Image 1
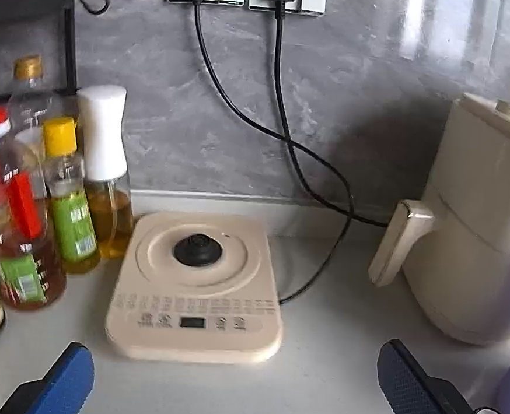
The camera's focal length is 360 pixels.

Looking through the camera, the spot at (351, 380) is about 0.312 meters away.
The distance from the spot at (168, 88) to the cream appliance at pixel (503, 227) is 0.399 meters.
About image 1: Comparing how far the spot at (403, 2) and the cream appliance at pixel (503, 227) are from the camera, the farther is the spot at (403, 2).
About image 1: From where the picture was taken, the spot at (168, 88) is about 0.411 meters away.
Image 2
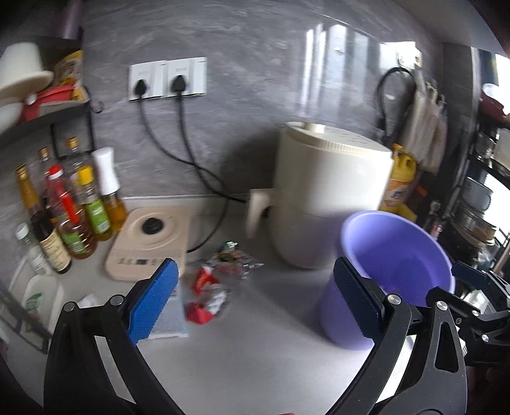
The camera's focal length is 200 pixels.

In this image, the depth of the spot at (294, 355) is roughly 0.226 meters.
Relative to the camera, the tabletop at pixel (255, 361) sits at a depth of 0.217 meters.
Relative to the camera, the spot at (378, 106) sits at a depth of 0.439 meters.
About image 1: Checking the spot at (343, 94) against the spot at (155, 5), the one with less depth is the spot at (155, 5).
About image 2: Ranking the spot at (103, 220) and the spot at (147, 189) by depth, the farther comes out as the spot at (147, 189).
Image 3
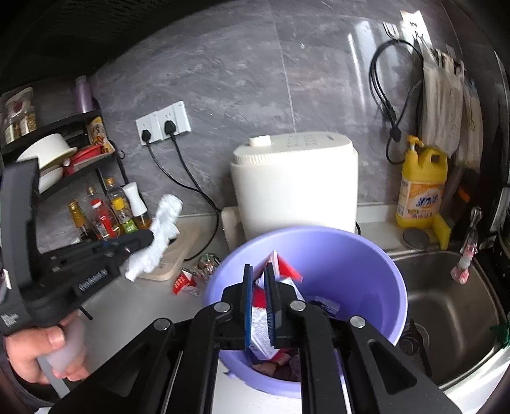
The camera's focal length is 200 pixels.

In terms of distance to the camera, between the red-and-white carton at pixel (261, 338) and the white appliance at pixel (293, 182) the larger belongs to the white appliance.
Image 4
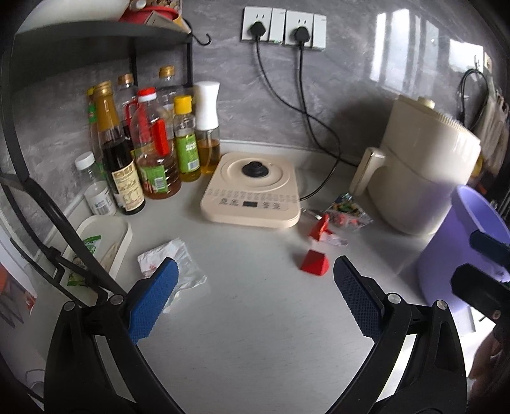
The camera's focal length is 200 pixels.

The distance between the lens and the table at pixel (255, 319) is 0.212 meters.
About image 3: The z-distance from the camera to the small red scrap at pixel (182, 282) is 0.397 meters.
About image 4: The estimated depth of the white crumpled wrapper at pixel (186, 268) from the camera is 0.253 meters.
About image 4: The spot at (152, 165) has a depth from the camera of 0.320 meters.
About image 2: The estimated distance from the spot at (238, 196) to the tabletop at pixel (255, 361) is 0.388 meters.
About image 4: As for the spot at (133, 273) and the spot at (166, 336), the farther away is the spot at (133, 273).
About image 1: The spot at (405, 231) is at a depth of 0.363 meters.
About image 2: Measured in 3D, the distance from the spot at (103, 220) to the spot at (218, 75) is 0.422 meters.
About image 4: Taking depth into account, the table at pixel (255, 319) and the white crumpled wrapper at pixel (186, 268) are 0.116 meters apart.
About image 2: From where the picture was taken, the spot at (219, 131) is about 0.423 meters away.
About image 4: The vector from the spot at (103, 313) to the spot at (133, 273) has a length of 0.230 meters.
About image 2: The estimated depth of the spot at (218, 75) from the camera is 0.350 meters.
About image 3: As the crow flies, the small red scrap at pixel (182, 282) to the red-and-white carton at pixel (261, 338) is 0.271 meters.
